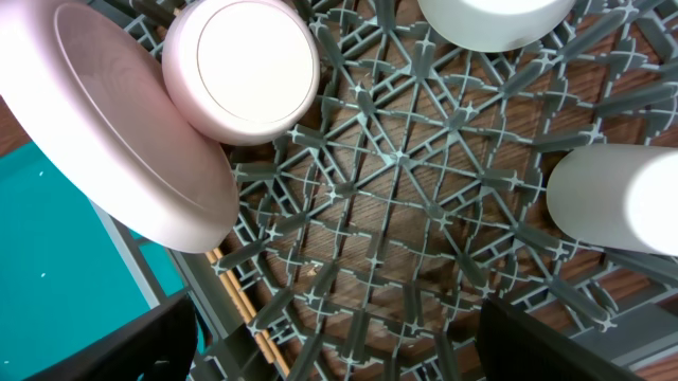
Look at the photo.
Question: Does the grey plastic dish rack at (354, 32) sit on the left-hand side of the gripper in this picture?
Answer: No.

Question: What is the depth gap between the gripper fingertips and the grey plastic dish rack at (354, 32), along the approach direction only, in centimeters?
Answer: 26.0

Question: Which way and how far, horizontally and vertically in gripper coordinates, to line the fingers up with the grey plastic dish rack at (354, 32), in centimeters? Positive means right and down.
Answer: [1.4, -7.2]

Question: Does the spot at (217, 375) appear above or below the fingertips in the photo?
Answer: Below.

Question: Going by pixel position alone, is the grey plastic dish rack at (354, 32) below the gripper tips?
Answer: No.

